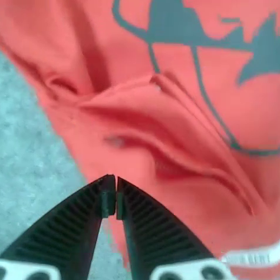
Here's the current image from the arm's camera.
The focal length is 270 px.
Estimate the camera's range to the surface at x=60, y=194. 18.3 centimetres
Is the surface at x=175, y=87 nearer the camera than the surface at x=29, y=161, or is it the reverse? The surface at x=175, y=87
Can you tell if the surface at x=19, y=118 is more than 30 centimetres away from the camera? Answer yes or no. No
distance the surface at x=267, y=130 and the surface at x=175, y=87 5.2 centimetres
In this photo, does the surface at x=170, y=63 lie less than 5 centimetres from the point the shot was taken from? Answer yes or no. No
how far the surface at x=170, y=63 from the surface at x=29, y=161 11.0 centimetres
